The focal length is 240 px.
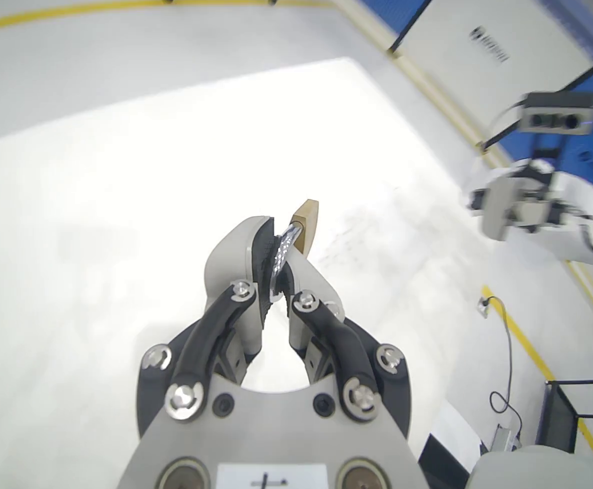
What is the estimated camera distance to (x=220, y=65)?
53.97 inches

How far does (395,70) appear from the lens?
7.974 ft

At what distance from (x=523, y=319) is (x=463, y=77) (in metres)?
2.312

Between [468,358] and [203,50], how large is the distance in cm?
243.2

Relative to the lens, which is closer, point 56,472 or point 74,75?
point 56,472

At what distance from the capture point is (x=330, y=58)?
1963 mm

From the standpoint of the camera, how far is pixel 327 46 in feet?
6.618

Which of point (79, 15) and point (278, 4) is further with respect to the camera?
point (278, 4)

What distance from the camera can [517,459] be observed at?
351 mm

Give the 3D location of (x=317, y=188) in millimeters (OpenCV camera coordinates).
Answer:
(34, -89, 378)

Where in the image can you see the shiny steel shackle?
(288, 235)

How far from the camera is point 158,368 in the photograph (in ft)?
0.212

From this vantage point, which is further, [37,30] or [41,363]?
[37,30]

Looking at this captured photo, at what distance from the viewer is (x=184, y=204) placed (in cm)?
27.3

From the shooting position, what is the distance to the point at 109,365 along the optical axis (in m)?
0.194

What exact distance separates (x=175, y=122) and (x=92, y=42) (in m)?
1.449

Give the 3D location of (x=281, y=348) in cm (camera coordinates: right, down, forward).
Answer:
(-1.7, 11.7, 26.9)

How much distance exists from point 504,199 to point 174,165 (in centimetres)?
35.4
